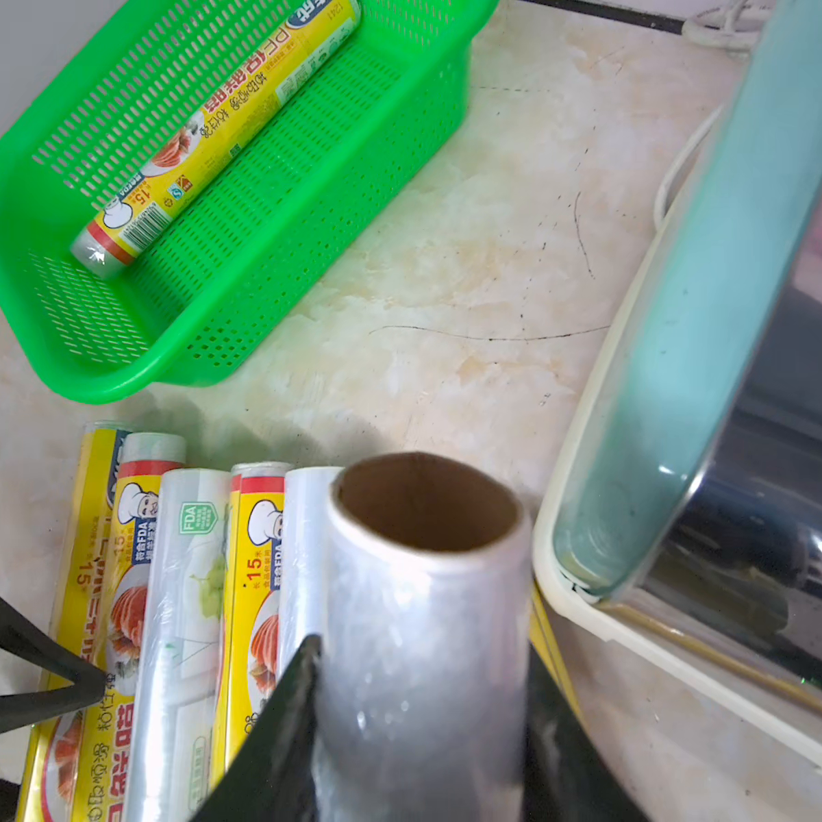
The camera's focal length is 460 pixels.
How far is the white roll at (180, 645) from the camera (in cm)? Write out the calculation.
Real size ≈ 4.3 cm
Edges: (143, 642), (219, 650)
Apparent size = √((219 − 143)² + (650 − 642)²) = 76 px
Distance = focal length × real size / apparent size = 460 × 4.3 / 76 = 26.0 cm
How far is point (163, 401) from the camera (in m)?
0.36
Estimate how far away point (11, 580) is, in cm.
35.4
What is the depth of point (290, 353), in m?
0.34
